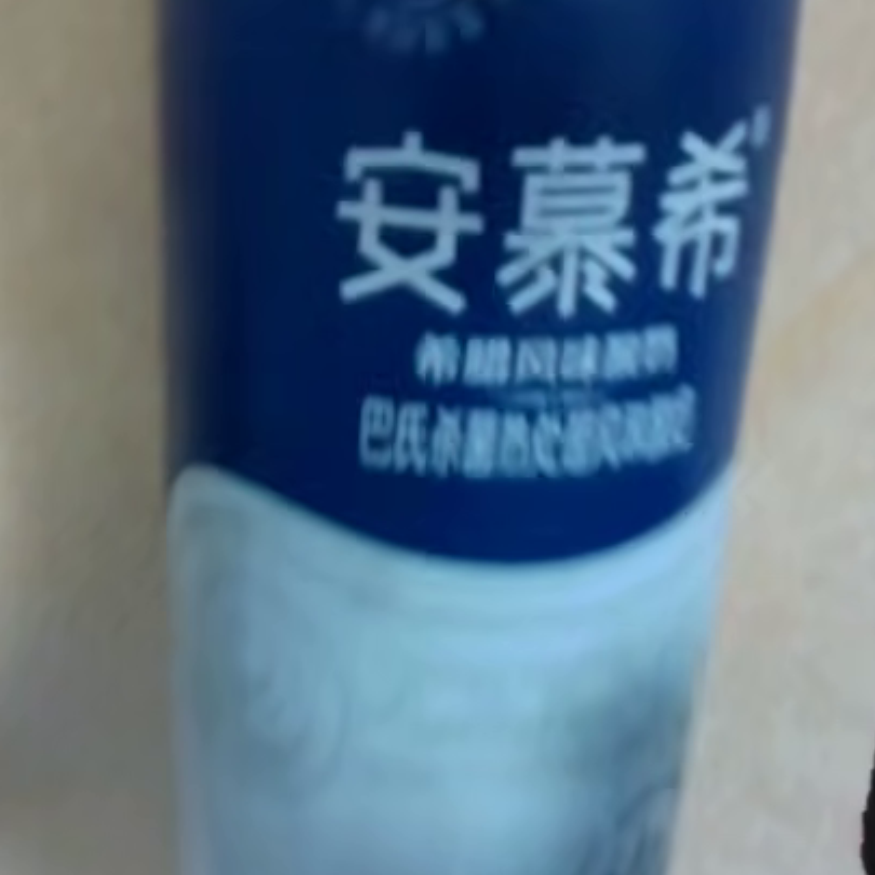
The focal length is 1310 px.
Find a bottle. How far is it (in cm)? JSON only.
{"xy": [472, 186], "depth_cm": 8.2}
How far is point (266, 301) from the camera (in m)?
0.089
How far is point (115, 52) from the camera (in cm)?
12.2
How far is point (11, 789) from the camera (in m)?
0.161
